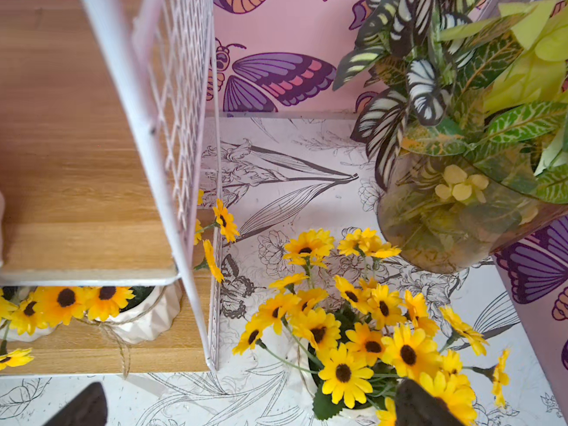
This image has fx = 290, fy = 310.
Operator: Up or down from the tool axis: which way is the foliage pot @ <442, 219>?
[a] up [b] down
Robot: [b] down
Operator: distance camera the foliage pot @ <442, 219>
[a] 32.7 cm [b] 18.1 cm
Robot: [a] 32.7 cm
